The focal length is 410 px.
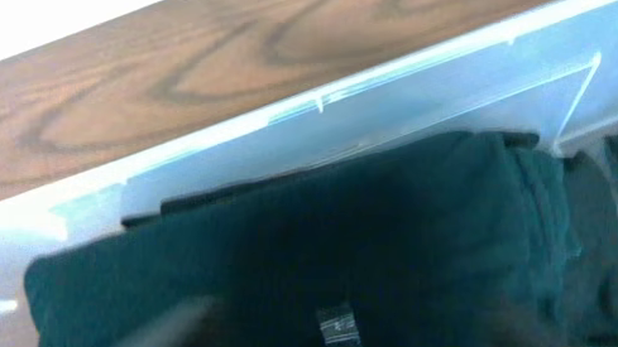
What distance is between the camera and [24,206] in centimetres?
16.8

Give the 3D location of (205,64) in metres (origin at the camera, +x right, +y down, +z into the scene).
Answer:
(-0.084, -0.089, 0.344)

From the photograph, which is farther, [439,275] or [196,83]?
[196,83]

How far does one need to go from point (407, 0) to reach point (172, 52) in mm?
202

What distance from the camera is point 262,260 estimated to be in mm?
188

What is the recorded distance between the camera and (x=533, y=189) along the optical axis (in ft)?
0.583

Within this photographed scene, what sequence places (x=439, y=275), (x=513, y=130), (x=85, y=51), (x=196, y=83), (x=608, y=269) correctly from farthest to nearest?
(x=85, y=51), (x=196, y=83), (x=513, y=130), (x=608, y=269), (x=439, y=275)

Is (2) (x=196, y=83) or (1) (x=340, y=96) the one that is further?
(2) (x=196, y=83)

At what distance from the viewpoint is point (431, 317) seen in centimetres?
15.6

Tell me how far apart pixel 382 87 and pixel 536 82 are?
0.080 m

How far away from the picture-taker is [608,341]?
0.172 m

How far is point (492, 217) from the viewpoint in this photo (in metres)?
0.166

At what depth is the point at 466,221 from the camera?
16.6 cm

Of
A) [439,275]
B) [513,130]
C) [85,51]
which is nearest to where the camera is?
[439,275]

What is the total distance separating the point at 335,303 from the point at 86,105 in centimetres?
27.9

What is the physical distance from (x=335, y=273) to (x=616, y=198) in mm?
143

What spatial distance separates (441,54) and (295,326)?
12.9 centimetres

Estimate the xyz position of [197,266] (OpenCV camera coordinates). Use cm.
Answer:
(-4.9, 4.1, 18.6)

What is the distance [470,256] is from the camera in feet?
0.529

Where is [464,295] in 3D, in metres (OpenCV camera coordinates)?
(0.061, 0.048, 0.157)

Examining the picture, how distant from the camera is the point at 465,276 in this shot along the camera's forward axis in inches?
6.26

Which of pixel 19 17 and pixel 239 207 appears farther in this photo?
pixel 19 17

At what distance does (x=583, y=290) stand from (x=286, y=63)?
0.253 metres
